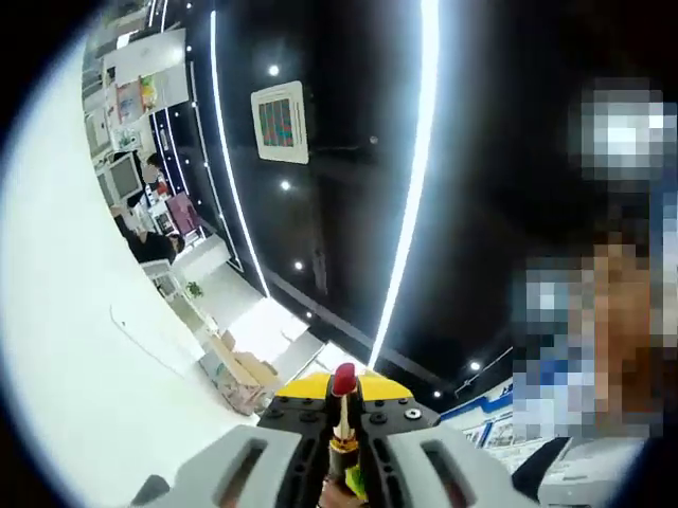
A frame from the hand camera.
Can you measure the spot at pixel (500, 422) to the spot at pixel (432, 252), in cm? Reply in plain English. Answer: Straight-line distance, the spot at pixel (500, 422) to the spot at pixel (432, 252): 232 centimeters.
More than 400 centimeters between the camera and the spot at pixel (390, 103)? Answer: No.
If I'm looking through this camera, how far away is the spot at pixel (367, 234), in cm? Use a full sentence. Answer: Looking through the camera, the spot at pixel (367, 234) is about 270 centimeters away.
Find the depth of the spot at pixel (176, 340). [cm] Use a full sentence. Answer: Looking through the camera, the spot at pixel (176, 340) is about 54 centimeters away.
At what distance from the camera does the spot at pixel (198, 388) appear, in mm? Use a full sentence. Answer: Seen from the camera, the spot at pixel (198, 388) lies at a depth of 398 millimeters.
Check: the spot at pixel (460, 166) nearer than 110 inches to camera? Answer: Yes.
